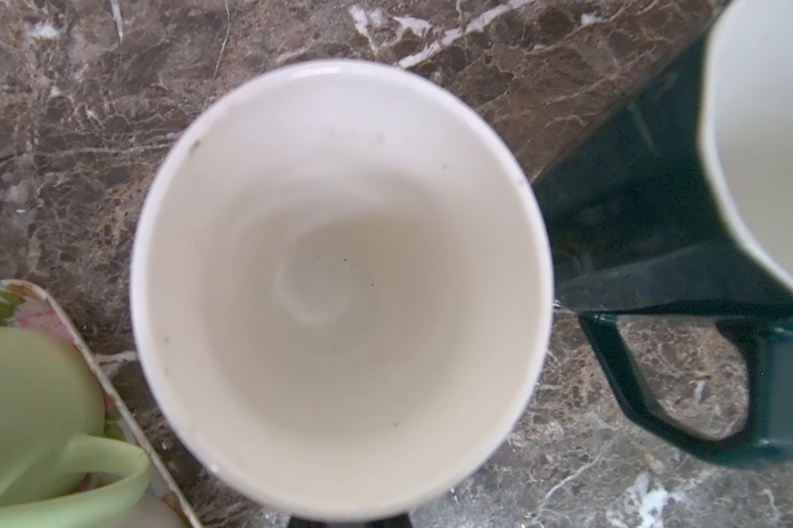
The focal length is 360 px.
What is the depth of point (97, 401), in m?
0.17
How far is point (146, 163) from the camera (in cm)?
18.5
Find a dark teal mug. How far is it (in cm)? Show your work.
Position in the image: (706, 210)
Opposite edges: (702, 34), (702, 458)
Span in pixels = 458 − 34 = 424 px
Physical span ≈ 10.0 cm
Distance = focal length × physical span / span in pixels = 360 × 10.0 / 424 = 8.5 cm
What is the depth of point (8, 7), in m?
0.19
